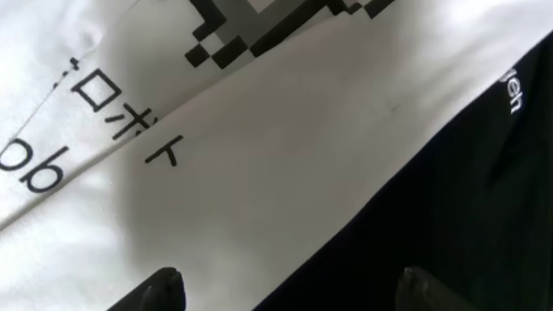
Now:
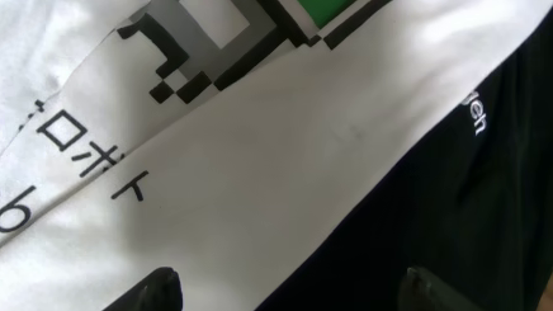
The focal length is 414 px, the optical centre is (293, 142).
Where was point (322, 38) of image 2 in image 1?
[363, 6]
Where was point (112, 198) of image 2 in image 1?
[145, 162]
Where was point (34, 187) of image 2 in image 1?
[67, 147]
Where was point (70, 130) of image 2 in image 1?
[104, 90]
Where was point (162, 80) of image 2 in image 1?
[199, 43]
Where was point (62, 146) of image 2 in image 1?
[96, 107]
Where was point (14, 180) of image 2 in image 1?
[47, 140]
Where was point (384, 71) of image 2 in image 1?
[423, 44]
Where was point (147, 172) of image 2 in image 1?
[182, 136]
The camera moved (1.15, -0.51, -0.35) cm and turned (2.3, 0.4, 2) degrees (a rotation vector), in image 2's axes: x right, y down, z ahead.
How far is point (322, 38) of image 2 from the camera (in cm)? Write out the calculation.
In image 1: (363, 6)
Lens distortion: small
Corrected for the turn = (363, 6) rotated by (-2.3, -0.4, -2) degrees = (355, 22)
Shift in x = 355 - 322 = 33 px
Pixels from centre = 355 - 293 = 62 px
Depth = (focal length * move right - pixels from centre * move ahead) / shift = (414 * 1.15 - 62 * (-0.35)) / 33 = (476.1 - (-21.7)) / 33 = 497.8 / 33 = 15.1 cm
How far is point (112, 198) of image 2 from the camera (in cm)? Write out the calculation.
In image 1: (145, 162)
Lens distortion: small
Corrected for the turn = (145, 162) rotated by (-2.3, -0.4, -2) degrees = (142, 184)
Shift in x = 142 - 112 = 30 px
Pixels from centre = 142 - 293 = -151 px
Depth = (focal length * move right - pixels from centre * move ahead) / shift = (414 * 1.15 - (-151) * (-0.35)) / 30 = (476.1 - 52.85) / 30 = 423.25 / 30 = 14.1 cm
